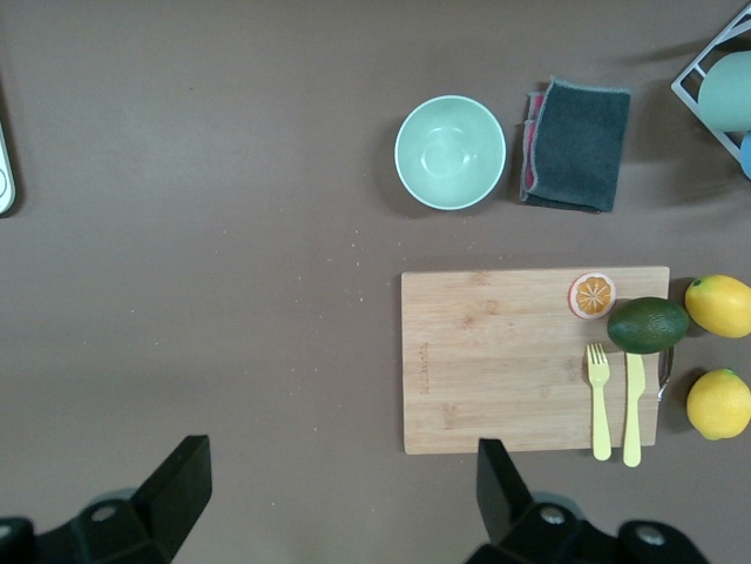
how wide would u say the orange slice is
5.5 centimetres
What's the camera depth reading for the orange slice?
54.8 centimetres
For the log: distance between the cutting board near [494, 341] and the orange slice near [593, 290]?
13.3 centimetres
Checking: how far is the yellow knife from my camera right now?
56.5 centimetres
